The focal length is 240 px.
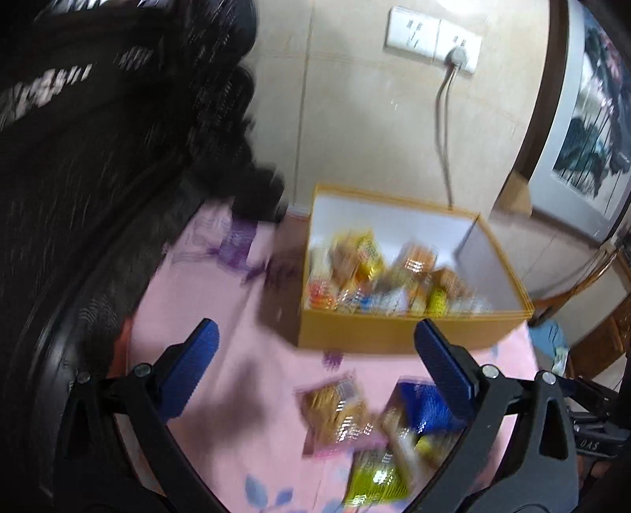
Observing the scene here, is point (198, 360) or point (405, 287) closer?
point (198, 360)

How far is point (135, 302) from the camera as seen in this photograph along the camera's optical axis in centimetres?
25.2

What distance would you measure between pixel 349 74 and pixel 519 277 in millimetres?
804

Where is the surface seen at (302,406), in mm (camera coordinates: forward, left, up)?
(250, 15, -188)

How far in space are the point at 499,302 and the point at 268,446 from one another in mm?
394

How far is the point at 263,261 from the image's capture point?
0.41m

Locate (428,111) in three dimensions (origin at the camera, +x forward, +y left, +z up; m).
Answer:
(0.356, -0.209, 0.256)

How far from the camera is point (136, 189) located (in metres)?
0.28

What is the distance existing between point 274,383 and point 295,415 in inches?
1.93

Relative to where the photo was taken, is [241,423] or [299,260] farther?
[299,260]

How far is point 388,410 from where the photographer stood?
0.25 metres

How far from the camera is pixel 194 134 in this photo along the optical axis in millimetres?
355

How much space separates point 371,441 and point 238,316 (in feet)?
0.80

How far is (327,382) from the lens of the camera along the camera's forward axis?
27.7 centimetres

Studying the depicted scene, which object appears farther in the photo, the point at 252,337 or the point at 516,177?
the point at 516,177

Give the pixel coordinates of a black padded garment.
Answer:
[99,158]

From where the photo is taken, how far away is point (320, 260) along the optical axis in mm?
380

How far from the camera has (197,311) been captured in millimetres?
323

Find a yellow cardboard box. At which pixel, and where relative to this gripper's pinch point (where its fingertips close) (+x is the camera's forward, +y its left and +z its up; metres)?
(394,336), offset (0.119, -0.090, -0.060)
